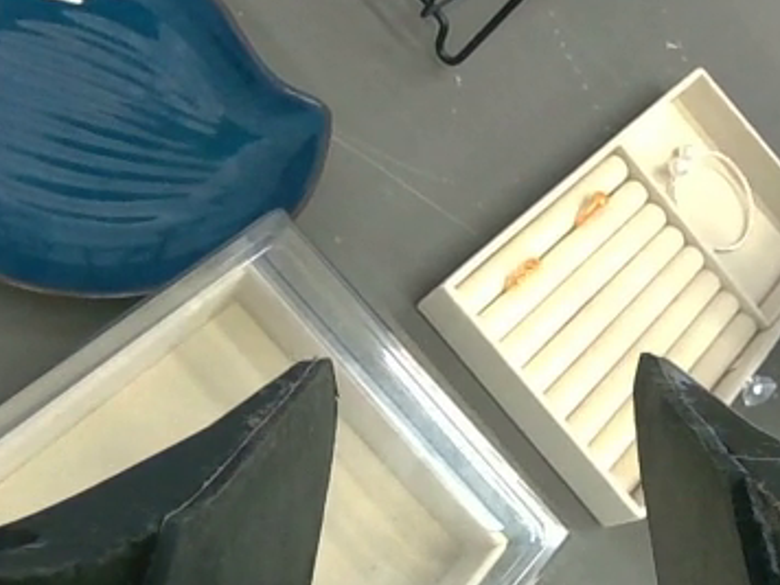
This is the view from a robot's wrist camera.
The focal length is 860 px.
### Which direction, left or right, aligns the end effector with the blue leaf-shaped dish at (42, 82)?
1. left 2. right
1

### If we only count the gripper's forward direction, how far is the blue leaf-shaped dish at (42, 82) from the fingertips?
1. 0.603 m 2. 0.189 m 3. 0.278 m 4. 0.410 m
2

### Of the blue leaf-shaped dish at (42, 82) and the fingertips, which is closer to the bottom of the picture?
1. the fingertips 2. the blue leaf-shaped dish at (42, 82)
1

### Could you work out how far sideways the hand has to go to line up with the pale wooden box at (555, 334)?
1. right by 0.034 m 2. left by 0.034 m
1

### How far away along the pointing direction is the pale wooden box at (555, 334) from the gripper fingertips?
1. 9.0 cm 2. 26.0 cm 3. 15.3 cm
3

